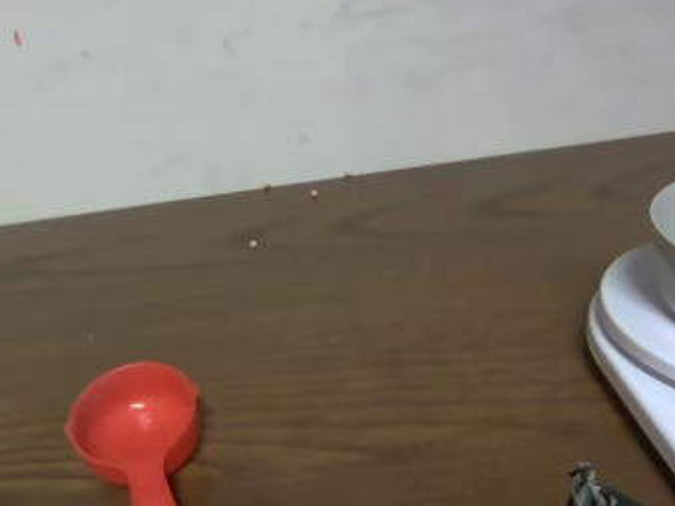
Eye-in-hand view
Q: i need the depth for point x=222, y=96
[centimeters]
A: 56.6 centimeters.
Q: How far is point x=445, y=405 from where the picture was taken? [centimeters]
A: 34.0 centimeters.
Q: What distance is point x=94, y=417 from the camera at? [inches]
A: 12.5 inches.
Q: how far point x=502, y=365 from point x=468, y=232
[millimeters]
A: 158 millimeters.
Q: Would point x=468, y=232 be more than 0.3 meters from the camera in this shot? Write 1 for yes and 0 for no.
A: 1
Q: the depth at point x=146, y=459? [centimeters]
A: 29.7 centimeters.
